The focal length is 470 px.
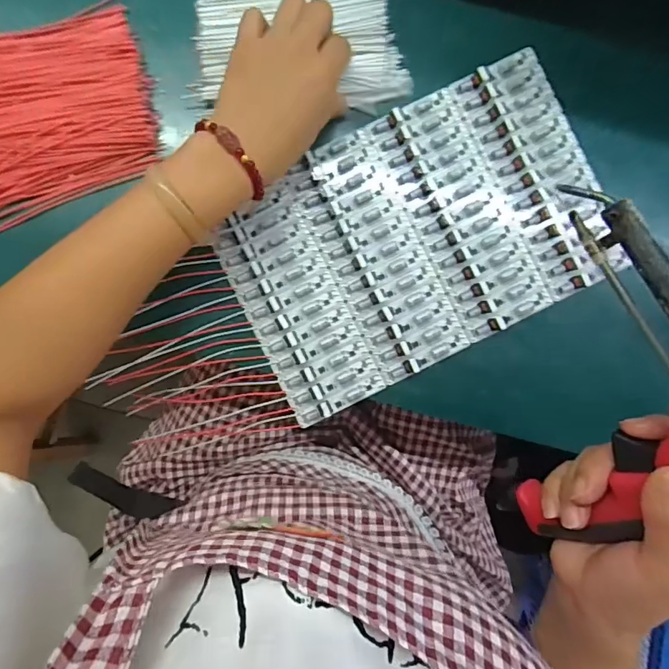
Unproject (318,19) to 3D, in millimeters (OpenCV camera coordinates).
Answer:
(-11, -211, 318)

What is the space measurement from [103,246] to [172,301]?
8.2cm

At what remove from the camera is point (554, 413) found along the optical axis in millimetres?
390

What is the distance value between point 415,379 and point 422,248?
0.104 meters

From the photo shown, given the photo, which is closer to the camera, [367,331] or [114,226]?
[114,226]

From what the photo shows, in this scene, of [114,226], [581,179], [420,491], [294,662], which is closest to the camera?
[294,662]

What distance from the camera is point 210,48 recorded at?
0.360m

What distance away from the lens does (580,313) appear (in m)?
0.387

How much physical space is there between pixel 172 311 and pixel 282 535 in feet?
0.630

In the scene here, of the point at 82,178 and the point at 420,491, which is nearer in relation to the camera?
the point at 82,178

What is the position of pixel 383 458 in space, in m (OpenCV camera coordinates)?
(0.047, 0.122, 0.469)

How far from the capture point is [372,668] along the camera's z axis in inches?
8.37

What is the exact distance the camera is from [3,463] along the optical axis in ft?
0.899

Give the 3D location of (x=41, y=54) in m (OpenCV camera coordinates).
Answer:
(-0.225, -0.215, 0.348)

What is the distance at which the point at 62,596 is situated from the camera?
23.4 centimetres

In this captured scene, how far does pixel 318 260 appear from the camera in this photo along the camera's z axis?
0.373m

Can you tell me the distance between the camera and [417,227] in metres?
0.381

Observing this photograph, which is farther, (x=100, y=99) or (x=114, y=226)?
(x=100, y=99)

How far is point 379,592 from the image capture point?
0.237 metres

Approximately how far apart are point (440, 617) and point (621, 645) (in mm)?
121

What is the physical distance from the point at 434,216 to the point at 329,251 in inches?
3.42

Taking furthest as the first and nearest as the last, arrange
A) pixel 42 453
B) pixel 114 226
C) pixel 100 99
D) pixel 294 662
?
pixel 42 453, pixel 100 99, pixel 114 226, pixel 294 662

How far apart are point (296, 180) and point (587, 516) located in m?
0.298
